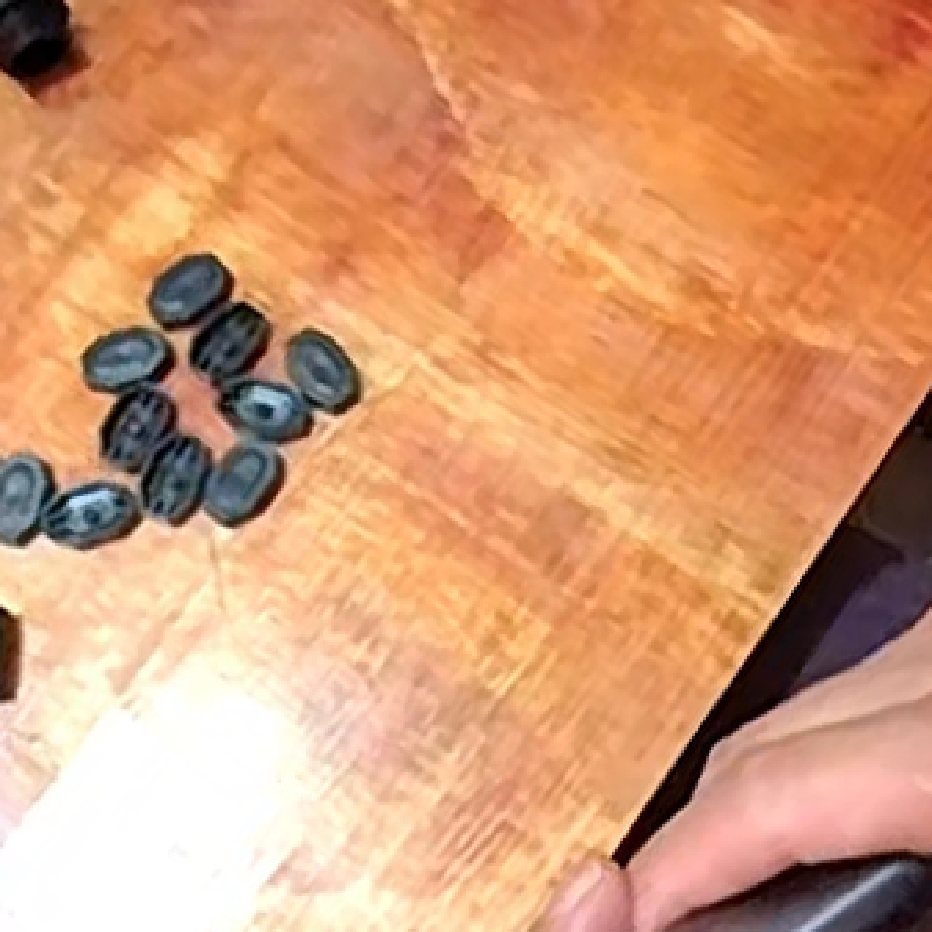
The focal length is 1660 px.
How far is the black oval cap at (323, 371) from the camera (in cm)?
41.4
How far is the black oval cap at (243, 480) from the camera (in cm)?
40.5
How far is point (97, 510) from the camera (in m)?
0.404
